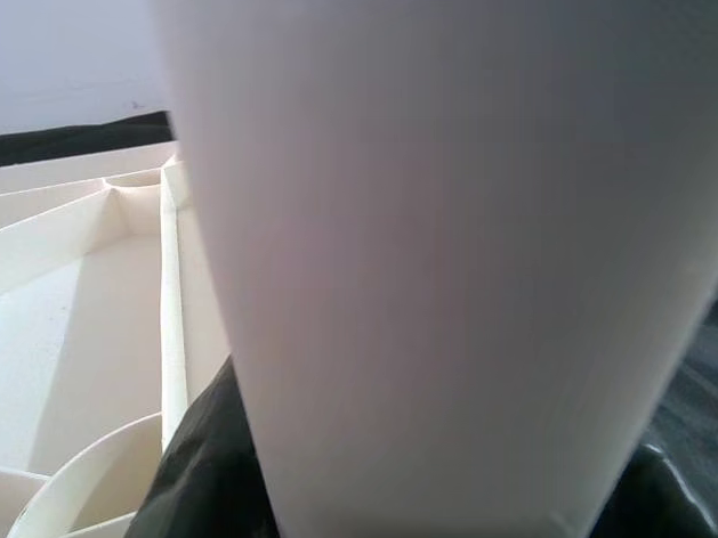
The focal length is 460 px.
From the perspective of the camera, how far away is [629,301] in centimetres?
5.0

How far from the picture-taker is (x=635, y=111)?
0.140 feet

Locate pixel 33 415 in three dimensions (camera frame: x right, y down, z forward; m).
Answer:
(-0.129, 0.058, 0.182)

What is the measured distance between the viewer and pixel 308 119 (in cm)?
4.8

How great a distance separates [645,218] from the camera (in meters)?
0.047

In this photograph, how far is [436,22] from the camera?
0.139 ft

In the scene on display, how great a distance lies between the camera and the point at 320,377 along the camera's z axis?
0.195 feet

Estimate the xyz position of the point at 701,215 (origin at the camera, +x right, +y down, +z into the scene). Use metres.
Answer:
(0.035, -0.005, 0.047)

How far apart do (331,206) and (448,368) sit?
0.023m

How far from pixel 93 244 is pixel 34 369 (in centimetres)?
10.0

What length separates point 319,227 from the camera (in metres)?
0.052

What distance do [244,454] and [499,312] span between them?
0.128ft

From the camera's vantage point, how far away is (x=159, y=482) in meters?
0.062

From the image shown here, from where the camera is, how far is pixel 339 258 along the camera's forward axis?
0.172ft

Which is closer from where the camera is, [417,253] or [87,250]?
[417,253]

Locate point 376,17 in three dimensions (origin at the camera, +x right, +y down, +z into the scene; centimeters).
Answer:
(0.2, -2.4, 4.3)

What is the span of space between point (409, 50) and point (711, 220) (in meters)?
0.036

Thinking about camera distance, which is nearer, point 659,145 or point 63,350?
point 659,145

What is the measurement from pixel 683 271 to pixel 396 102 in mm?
36
